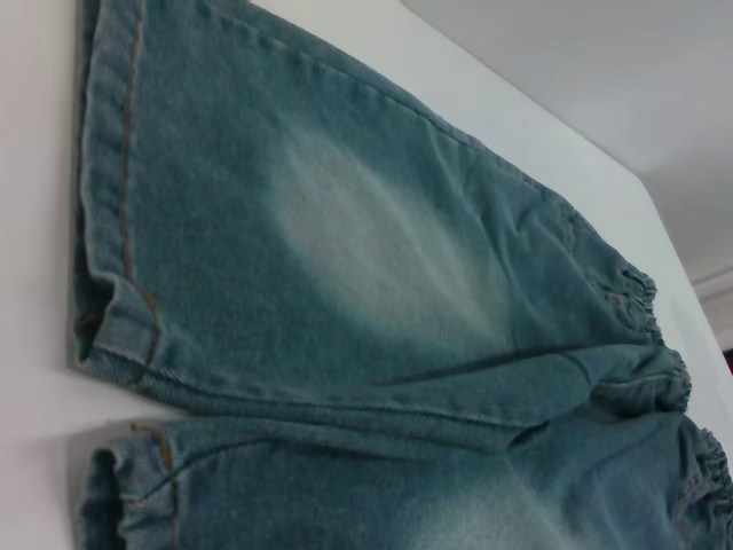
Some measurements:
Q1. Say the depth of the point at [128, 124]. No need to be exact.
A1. Estimated at 0.23 metres.

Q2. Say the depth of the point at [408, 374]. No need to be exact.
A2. Estimated at 0.29 metres.

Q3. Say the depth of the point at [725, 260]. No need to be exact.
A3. Estimated at 1.28 metres.

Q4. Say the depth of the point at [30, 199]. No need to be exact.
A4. Estimated at 0.19 metres.

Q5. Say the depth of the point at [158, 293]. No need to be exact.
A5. Estimated at 0.21 metres.

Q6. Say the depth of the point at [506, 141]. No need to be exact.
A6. Estimated at 0.54 metres.

